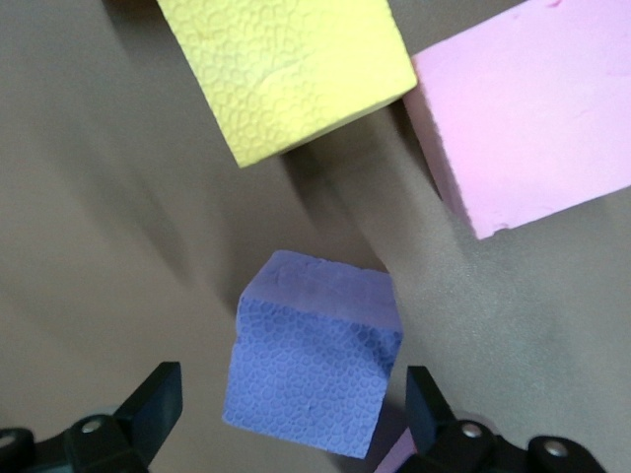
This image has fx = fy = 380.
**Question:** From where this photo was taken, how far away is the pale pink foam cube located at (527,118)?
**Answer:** Approximately 4.3 in.

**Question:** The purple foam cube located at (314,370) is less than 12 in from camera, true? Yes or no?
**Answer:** yes

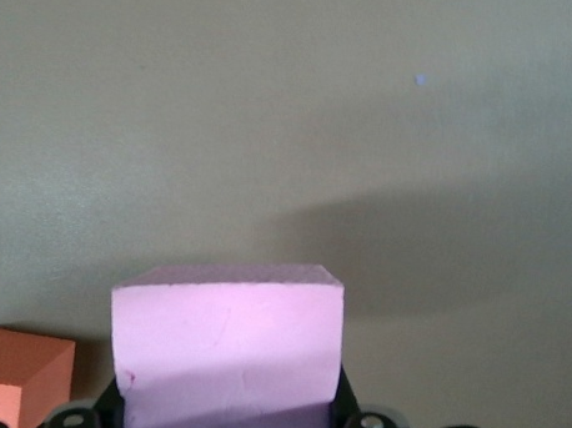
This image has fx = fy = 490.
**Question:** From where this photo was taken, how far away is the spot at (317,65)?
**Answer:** Approximately 10.6 in.

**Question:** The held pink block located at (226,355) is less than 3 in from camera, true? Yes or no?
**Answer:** no

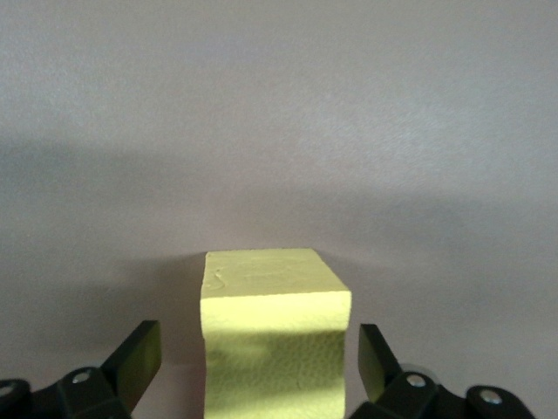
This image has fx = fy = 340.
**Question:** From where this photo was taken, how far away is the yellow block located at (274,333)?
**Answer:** Approximately 5.0 in.

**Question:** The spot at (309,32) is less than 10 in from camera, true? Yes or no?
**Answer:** yes

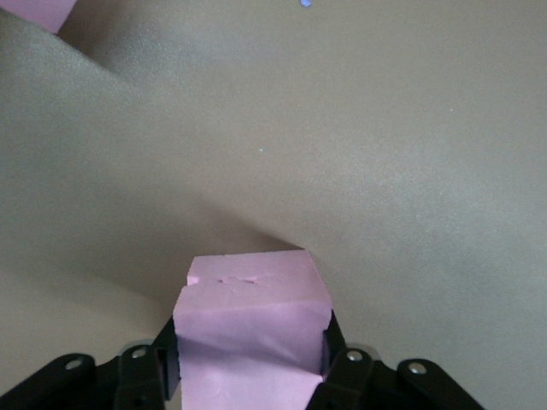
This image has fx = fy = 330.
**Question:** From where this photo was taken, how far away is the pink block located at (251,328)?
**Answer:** Approximately 4.9 in.

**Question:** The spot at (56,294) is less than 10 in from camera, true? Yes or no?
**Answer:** yes

